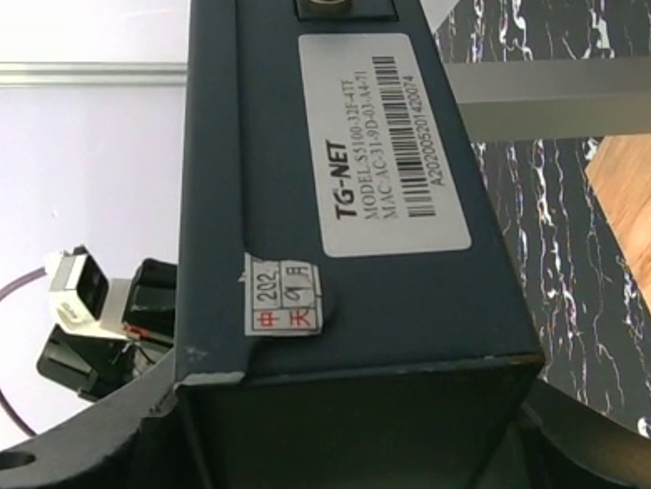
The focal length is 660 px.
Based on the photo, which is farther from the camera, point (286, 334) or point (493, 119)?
point (493, 119)

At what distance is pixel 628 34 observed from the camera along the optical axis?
50.8 centimetres

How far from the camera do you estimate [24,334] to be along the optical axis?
0.983 meters

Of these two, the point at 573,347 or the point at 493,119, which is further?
the point at 573,347

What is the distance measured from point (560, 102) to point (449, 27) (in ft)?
2.160

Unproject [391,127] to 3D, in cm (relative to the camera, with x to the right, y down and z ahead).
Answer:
(1.0, -1.8, 10.0)

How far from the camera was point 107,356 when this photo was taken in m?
0.574

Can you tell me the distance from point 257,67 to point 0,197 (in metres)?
1.031

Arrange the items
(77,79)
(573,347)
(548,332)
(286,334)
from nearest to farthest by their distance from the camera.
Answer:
(286,334) → (573,347) → (548,332) → (77,79)

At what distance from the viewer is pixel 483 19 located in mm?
799

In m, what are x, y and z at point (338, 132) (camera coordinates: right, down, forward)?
(0.002, -0.017, 0.099)

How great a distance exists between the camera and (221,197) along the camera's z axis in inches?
3.49

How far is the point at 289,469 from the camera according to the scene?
0.094m

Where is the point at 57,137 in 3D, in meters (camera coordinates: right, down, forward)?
(-0.418, -0.167, 1.033)

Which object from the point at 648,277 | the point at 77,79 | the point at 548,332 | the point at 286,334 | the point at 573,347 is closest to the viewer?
the point at 286,334

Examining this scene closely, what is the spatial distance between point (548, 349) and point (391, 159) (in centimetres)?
61.7

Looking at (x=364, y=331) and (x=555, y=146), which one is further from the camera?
(x=555, y=146)

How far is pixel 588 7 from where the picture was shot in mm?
564

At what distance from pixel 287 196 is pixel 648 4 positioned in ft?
1.635

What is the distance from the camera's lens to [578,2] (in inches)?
22.81

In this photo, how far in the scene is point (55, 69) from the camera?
1.020 metres

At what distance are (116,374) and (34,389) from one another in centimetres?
47.5

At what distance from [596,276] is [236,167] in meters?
0.538
